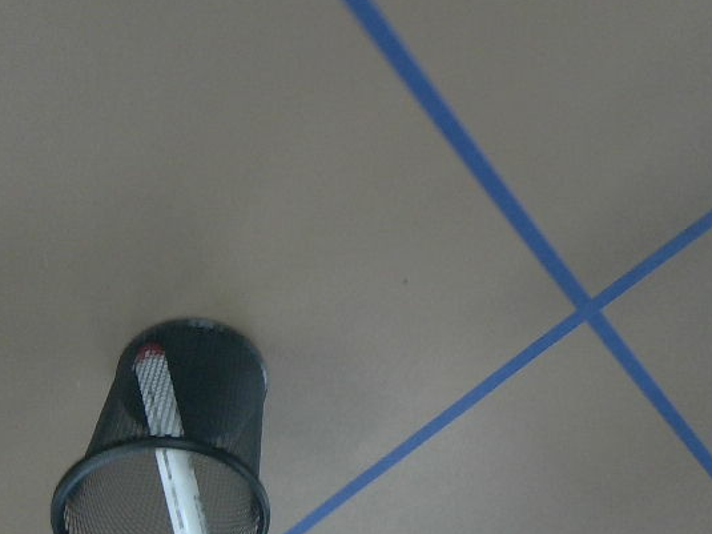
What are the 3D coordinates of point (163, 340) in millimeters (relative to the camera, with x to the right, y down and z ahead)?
(-106, 40, 343)

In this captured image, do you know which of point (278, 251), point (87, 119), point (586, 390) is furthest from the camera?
point (586, 390)

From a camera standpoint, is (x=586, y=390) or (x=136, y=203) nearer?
(x=136, y=203)

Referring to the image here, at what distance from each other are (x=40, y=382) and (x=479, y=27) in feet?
1.019

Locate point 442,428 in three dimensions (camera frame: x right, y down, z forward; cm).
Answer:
(5.7, 10.6, 40.0)

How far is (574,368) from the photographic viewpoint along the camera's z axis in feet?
1.298

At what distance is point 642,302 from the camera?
15.16 inches

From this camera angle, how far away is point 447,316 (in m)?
0.372

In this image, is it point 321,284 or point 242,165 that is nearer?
point 242,165

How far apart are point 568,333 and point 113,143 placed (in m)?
0.285

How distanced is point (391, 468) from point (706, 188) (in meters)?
0.262

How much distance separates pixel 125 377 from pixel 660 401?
0.342m

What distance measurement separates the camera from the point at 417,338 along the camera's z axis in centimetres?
37.5

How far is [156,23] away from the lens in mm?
300

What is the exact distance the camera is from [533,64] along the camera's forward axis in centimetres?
32.6

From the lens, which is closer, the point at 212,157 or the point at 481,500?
the point at 212,157

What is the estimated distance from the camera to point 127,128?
0.315m

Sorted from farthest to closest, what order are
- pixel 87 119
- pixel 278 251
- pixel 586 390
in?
1. pixel 586 390
2. pixel 278 251
3. pixel 87 119

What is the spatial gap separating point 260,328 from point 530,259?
0.541 ft

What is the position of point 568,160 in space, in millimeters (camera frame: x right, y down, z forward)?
(120, -60, 347)

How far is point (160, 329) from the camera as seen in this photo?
0.351m

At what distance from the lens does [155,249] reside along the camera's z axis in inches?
13.32

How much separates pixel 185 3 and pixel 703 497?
18.72 inches
